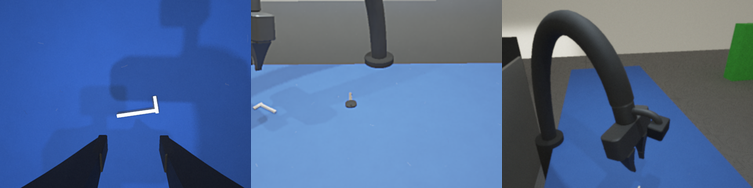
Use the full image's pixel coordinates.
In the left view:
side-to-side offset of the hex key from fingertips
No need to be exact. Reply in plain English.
The left/right gap between the gripper fingers and the hex key measures 1 centimeter right.
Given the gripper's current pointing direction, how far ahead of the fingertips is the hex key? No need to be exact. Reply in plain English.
Counting only the direction the gripper points, the hex key is ahead of the jaw tips by 10 centimeters.
